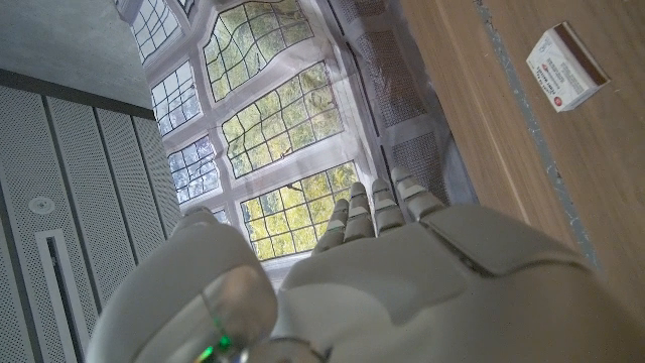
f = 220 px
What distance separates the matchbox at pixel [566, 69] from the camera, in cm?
17.5

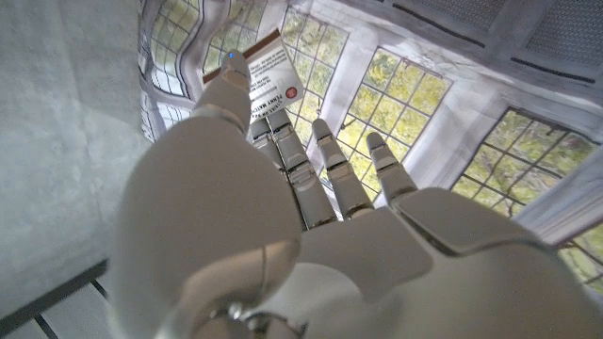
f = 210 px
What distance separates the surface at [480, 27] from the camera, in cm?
39.7

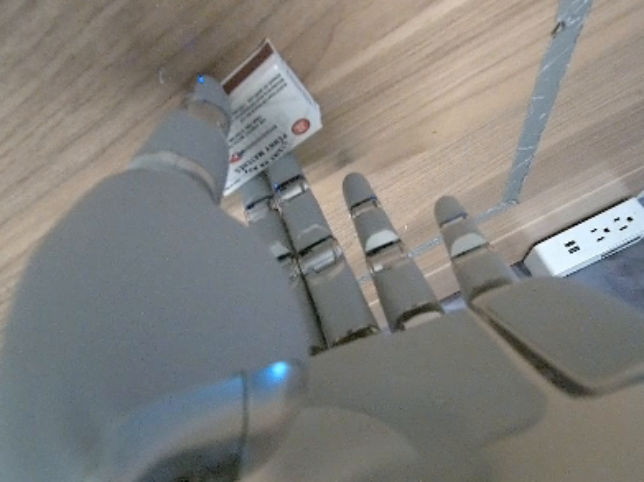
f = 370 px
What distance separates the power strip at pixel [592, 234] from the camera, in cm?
51.2

